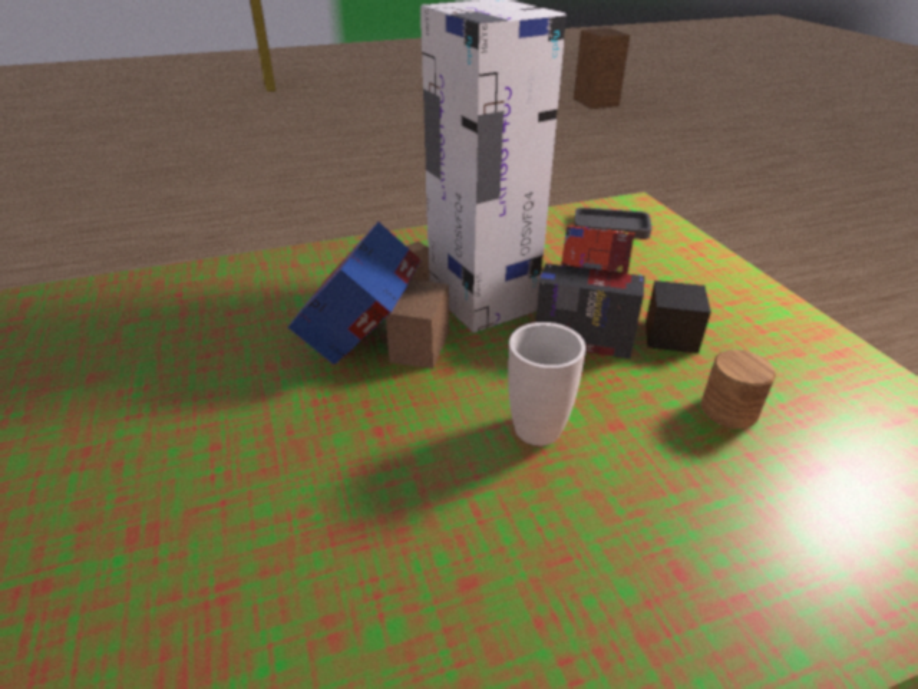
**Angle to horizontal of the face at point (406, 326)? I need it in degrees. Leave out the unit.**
90

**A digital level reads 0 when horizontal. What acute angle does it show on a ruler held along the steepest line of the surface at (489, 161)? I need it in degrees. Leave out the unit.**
90

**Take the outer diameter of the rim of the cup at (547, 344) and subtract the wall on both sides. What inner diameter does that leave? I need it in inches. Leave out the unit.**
1.7

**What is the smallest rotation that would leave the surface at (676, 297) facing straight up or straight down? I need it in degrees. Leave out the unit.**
0

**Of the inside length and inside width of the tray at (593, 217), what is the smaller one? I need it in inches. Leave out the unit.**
1.7

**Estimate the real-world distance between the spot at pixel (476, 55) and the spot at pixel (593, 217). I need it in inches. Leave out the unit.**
13.5

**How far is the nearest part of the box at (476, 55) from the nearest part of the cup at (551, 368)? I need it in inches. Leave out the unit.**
3.9

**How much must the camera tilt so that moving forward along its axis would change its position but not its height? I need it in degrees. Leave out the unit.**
37

